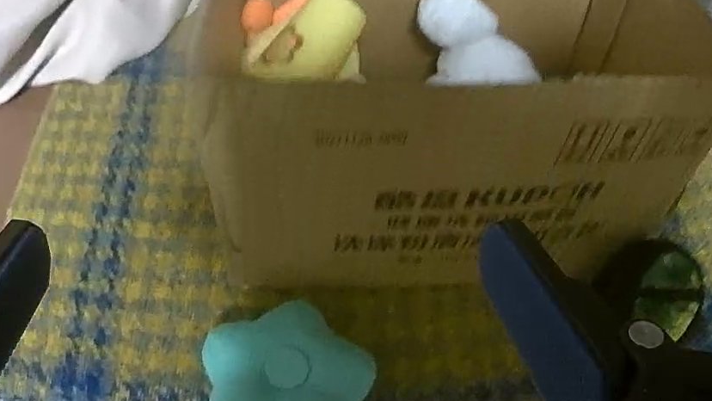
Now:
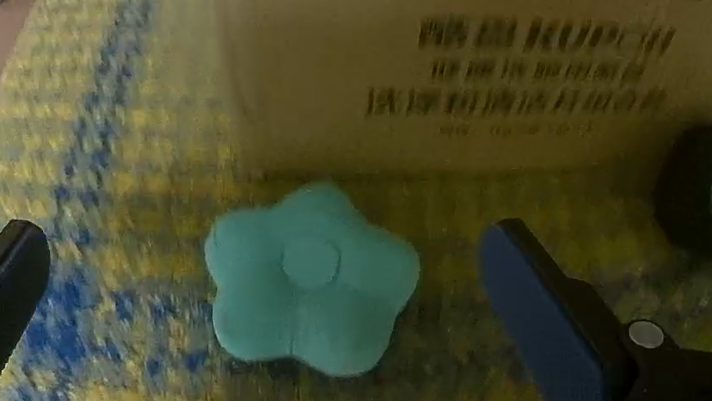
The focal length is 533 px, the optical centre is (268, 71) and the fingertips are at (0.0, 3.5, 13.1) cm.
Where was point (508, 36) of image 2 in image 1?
[450, 201]
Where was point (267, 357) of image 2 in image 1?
out of view
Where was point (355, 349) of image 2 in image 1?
out of view
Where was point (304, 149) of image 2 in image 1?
[283, 272]
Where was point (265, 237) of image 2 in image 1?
[250, 345]
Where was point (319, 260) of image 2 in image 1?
[293, 367]
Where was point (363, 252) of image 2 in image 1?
[329, 361]
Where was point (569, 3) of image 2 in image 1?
[503, 175]
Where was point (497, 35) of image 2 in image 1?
[441, 201]
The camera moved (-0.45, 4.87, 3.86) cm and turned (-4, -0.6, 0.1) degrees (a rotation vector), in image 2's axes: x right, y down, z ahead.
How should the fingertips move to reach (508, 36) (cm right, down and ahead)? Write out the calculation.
Match in image 1: (450, 201)
Lens distortion: too large to triangulate
Depth by eye ≈ 16.3 cm
Right of the camera ≈ 8.0 cm
Down from the camera ≈ -1.1 cm
From the fingertips = (right, down, depth) - fingertips = (8.0, -1.1, 16.3) - (0.0, 3.5, 13.1) = (8.0, -4.6, 3.2) cm
Would closing now pinch that exact spot? no
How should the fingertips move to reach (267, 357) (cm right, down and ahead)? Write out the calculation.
Match in image 1: out of view, so can't triangulate
Depth by eye ≈ 16.5 cm
Right of the camera ≈ 0.0 cm
Down from the camera ≈ 9.9 cm
From the fingertips = (right, down, depth) - fingertips = (0.0, 9.9, 16.5) - (0.0, 3.5, 13.1) = (0.0, 6.4, 3.4) cm
Would closing now pinch that exact spot? no
